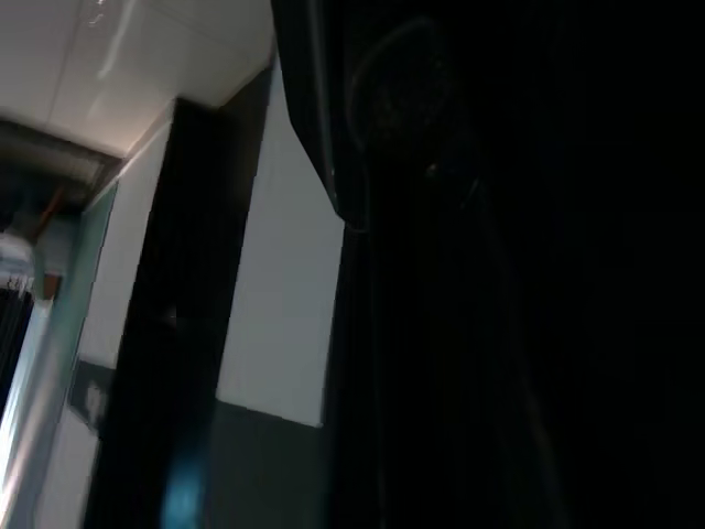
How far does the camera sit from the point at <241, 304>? 0.824 metres
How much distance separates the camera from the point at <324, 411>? 0.606 metres
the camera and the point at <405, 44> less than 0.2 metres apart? yes
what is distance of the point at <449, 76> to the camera 0.074 metres
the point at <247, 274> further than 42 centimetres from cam yes
